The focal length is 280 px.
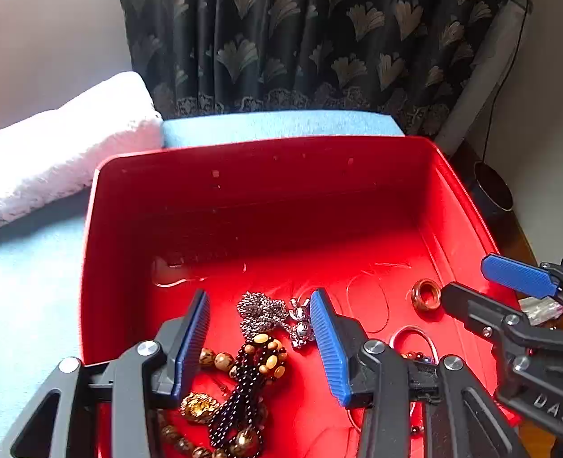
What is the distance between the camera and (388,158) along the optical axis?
202 millimetres

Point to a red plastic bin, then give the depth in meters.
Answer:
(260, 197), 0.208 meters

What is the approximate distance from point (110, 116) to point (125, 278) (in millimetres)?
138

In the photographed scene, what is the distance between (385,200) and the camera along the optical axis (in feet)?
0.789

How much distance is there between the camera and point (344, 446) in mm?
133

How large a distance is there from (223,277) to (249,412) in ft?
0.298

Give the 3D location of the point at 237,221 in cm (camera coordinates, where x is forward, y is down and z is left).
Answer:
(20.5, -0.6, 3.3)

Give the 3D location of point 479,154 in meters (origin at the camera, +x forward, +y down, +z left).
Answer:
(0.846, -0.284, -0.787)

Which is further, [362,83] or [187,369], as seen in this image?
[362,83]

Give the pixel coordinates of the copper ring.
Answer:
[426, 296]

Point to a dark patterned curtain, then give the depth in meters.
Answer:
(305, 8), 0.540 meters

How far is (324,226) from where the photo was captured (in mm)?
216

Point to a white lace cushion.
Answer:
(36,161)

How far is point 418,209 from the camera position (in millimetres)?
230

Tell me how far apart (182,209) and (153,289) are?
0.063m

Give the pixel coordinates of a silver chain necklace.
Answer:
[265, 314]

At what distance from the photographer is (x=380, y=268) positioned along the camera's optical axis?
205 millimetres

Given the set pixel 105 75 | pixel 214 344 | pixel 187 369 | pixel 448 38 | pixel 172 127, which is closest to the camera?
pixel 187 369

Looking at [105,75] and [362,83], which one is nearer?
[105,75]

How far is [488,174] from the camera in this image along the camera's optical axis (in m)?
0.816

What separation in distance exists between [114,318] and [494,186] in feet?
3.843

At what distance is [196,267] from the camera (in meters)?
0.181

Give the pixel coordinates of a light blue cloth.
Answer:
(5, 314)
